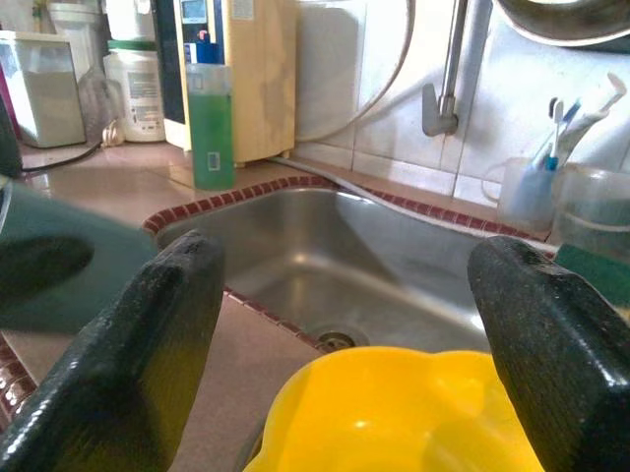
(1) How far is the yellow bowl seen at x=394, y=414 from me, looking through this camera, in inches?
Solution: 7.2 inches
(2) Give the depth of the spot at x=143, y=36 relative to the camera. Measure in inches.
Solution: 29.9 inches
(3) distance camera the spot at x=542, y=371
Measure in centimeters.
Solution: 6.9 centimeters
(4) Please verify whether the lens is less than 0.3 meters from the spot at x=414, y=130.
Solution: No
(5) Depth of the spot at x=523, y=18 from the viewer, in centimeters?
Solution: 45.0 centimeters
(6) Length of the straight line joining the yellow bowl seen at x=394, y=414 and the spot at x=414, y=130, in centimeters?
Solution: 50.7 centimeters
